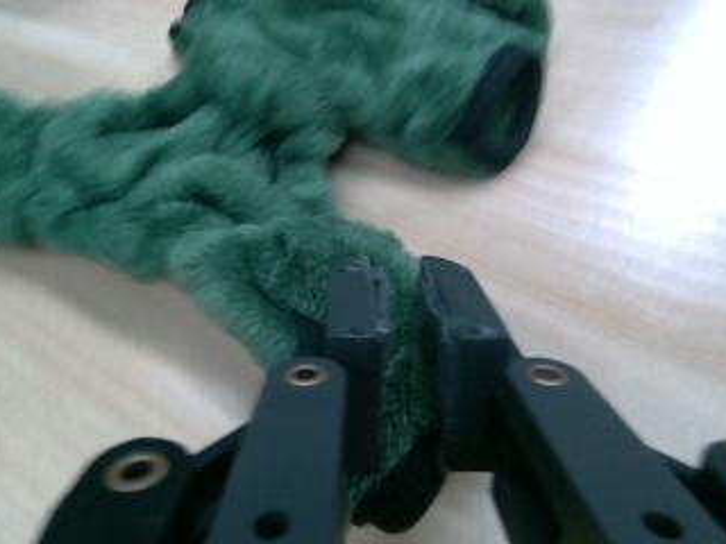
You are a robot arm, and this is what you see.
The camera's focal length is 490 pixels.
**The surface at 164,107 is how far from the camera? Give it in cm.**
Depth: 18.8 cm.

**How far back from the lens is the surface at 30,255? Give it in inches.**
It's about 7.1 in away.

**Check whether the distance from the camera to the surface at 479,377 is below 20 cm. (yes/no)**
Yes.

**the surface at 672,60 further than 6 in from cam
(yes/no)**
Yes.

